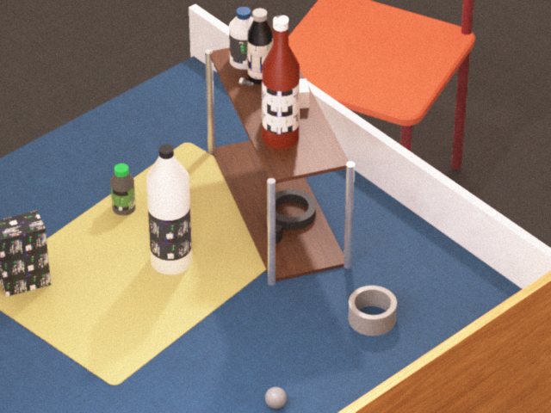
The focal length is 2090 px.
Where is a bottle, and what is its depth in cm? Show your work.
Position in the image: (169, 214)
Opposite edges: (148, 209), (189, 208)
Apparent size = √((189 − 148)² + (209 − 208)²) = 41 px
Physical size ≈ 8.5 cm
Distance = focal length × physical size / apparent size = 2090 × 8.5 / 41 = 433.3 cm
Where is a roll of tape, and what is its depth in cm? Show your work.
Position in the image: (372, 321)
Opposite edges: (349, 310), (396, 310)
Apparent size = 396 − 349 = 47 px
Physical size ≈ 9.7 cm
Distance = focal length × physical size / apparent size = 2090 × 9.7 / 47 = 431.3 cm
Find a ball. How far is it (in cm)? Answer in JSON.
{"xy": [275, 397], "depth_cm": 411.7}
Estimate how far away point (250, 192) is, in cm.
461.7
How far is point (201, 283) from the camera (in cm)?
441.0
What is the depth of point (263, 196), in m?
4.61
